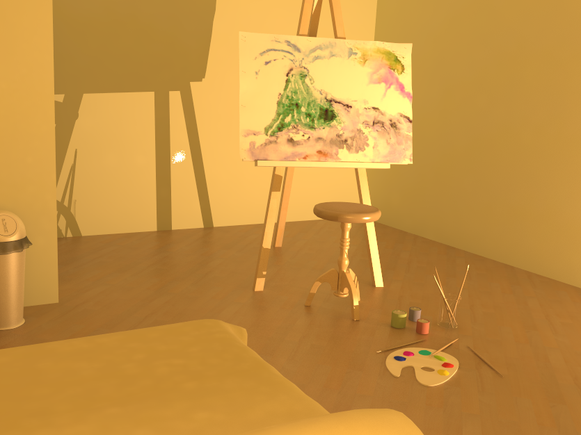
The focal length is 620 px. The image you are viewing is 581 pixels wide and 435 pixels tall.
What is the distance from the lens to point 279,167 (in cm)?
353

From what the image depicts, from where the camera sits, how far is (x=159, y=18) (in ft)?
14.8

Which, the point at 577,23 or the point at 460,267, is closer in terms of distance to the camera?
the point at 577,23

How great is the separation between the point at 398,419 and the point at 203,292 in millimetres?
2236

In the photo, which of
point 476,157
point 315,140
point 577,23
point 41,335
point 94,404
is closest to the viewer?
point 94,404

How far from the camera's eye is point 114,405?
1.35m

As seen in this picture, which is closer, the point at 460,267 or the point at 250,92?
the point at 250,92

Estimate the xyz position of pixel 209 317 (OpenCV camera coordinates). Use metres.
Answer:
(-0.40, 0.50, 3.06)

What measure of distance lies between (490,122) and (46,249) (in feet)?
10.3

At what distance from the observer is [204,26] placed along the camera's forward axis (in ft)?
15.4

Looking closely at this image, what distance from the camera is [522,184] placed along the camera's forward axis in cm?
428

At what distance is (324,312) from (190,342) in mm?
1603

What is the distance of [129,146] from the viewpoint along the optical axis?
459 centimetres

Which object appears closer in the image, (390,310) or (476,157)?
(390,310)

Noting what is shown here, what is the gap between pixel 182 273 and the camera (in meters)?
3.76

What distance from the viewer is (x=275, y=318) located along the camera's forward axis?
311 cm

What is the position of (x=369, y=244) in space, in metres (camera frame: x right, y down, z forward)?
(0.47, 0.16, 3.70)

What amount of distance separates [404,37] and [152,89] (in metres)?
2.15

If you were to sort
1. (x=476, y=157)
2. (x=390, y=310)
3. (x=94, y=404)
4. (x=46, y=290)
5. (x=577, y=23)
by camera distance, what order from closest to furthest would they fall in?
(x=94, y=404) < (x=46, y=290) < (x=390, y=310) < (x=577, y=23) < (x=476, y=157)

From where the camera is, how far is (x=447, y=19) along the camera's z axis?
4778 mm

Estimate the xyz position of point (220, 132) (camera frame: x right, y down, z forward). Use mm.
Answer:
(-565, -685, 4941)

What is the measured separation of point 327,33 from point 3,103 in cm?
313

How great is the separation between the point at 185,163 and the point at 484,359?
2887 millimetres
